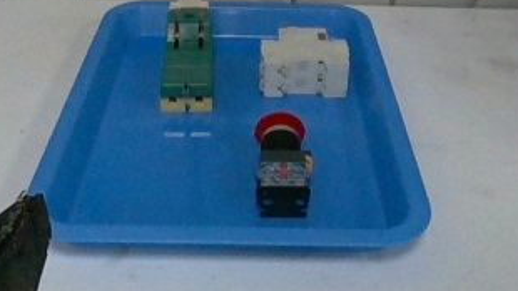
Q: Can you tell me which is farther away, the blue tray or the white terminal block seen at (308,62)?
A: white terminal block
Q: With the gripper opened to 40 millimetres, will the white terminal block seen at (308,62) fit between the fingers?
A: No
